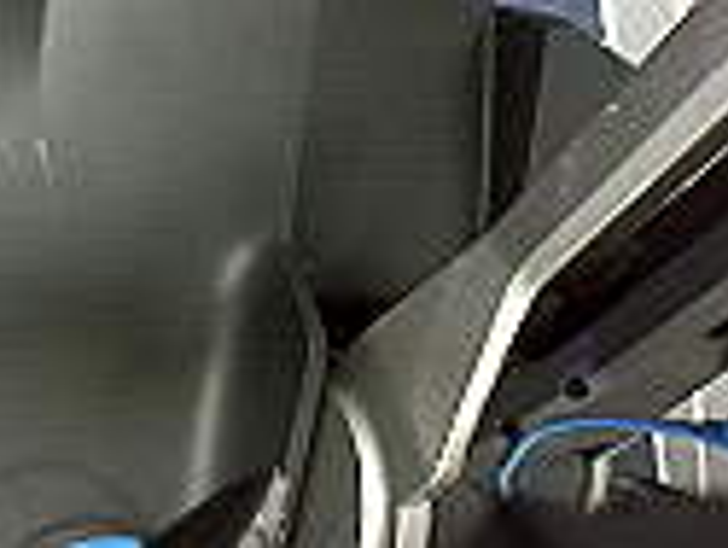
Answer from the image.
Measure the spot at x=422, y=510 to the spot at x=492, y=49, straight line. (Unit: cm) 34.2 cm.
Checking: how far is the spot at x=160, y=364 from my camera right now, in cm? 23.6 cm.
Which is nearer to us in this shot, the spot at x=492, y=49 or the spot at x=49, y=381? The spot at x=49, y=381.
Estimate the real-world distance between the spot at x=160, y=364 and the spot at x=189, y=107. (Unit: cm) 11.9 cm.
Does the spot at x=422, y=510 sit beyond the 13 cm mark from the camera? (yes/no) Yes.
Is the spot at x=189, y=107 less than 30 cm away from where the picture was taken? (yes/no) Yes.
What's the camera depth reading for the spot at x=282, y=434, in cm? 24.3 cm.
